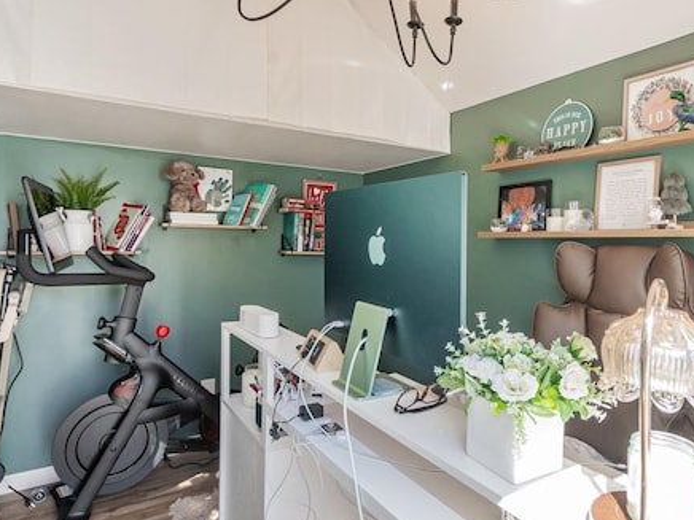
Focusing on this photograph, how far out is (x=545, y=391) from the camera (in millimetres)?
745

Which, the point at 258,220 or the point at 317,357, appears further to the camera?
the point at 258,220

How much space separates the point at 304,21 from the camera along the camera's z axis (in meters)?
2.36

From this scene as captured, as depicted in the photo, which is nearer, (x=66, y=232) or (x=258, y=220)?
(x=66, y=232)

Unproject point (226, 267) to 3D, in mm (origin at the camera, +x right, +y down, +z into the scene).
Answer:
(-833, 57, 3110)

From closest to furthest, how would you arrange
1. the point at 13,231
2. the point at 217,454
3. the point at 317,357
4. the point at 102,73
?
1. the point at 317,357
2. the point at 102,73
3. the point at 13,231
4. the point at 217,454

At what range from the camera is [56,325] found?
2675mm

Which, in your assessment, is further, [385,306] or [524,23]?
[524,23]

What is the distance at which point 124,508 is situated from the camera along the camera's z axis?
2375mm

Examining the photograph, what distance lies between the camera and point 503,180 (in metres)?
2.44

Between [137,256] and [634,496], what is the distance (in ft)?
9.30

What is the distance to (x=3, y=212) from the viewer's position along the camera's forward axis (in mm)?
2525

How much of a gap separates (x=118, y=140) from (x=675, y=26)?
9.36 ft

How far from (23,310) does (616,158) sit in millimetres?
2833

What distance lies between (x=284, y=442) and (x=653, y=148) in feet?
6.11

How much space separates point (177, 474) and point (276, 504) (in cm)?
153

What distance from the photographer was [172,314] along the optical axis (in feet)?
9.64

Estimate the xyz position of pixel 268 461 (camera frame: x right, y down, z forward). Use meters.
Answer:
(-0.26, 0.67, 1.46)

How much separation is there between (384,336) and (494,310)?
160cm

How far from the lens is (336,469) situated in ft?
3.87

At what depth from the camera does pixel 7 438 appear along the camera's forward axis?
2.59 meters

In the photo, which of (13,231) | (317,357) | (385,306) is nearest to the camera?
(385,306)

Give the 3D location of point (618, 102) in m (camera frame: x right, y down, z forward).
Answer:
(1.23, -0.71, 1.88)
